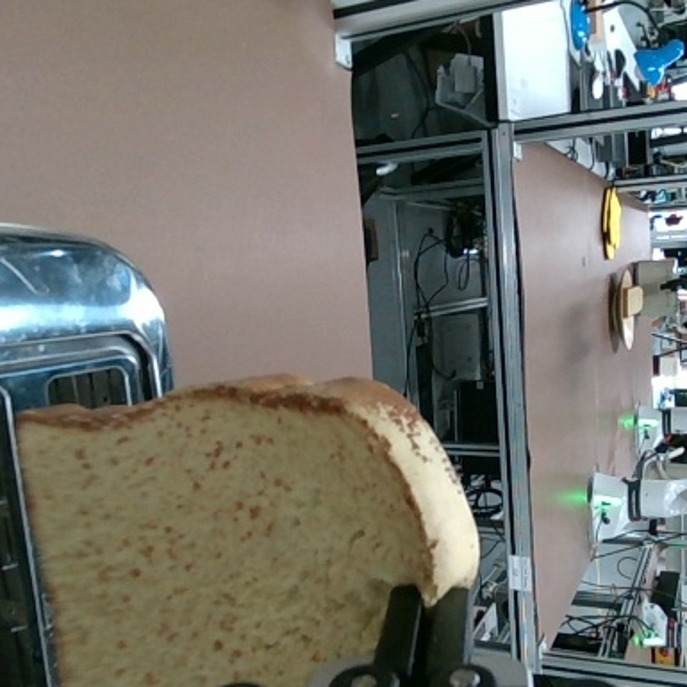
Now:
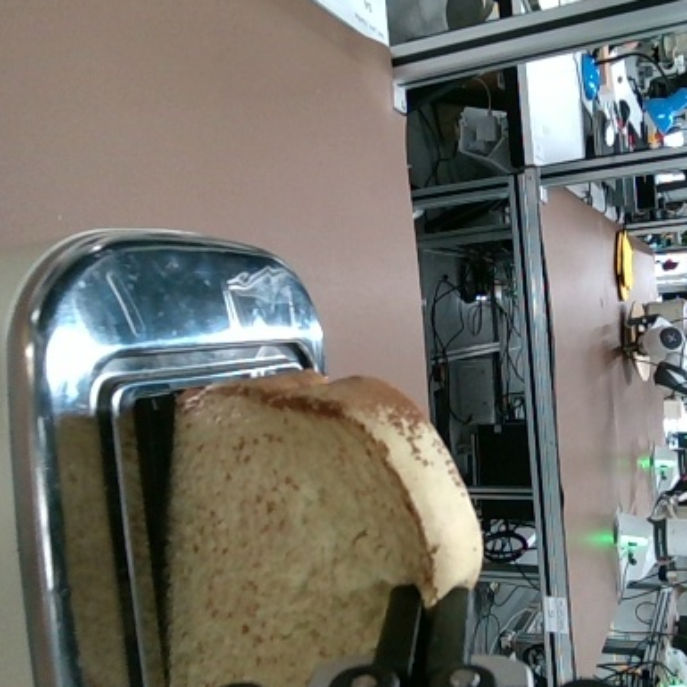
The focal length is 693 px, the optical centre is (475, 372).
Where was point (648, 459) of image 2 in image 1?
[632, 418]
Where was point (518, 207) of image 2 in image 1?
[491, 164]
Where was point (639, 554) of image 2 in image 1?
[613, 513]
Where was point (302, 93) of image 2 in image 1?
[223, 49]
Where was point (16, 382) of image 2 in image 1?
out of view
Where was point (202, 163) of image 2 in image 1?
[98, 125]
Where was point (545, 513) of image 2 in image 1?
[511, 473]
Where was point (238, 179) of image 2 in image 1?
[143, 142]
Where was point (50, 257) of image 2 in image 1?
out of view
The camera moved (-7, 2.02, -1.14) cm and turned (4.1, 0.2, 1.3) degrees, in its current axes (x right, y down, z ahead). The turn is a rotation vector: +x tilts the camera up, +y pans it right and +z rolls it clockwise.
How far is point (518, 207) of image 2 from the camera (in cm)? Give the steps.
In image 1: (491, 164)
Lens distortion: small
Corrected for the turn = (491, 164) rotated by (-4.1, -0.2, -1.3) degrees = (484, 217)
Parallax in x = 484 - 518 = -34 px
Pixels from centre = 484 - 475 = 9 px
Depth = (focal length · move right - pixels from centre · move ahead) / parallax = (693 · (-7) - 9 · (-1.14)) / (-34) = (-4851 - (-10.26)) / (-34) = -4840.74 / (-34) = 142.4 cm
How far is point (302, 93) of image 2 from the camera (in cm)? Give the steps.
In image 1: (223, 49)
Lens distortion: small
Corrected for the turn = (223, 49) rotated by (-4.1, -0.2, -1.3) degrees = (221, 113)
Parallax in x = 221 - 302 = -81 px
Pixels from centre = 221 - 475 = -254 px
Depth = (focal length · move right - pixels from centre · move ahead) / parallax = (693 · (-7) - (-254) · (-1.14)) / (-81) = (-4851 - 289.56) / (-81) = -5140.56 / (-81) = 63.5 cm
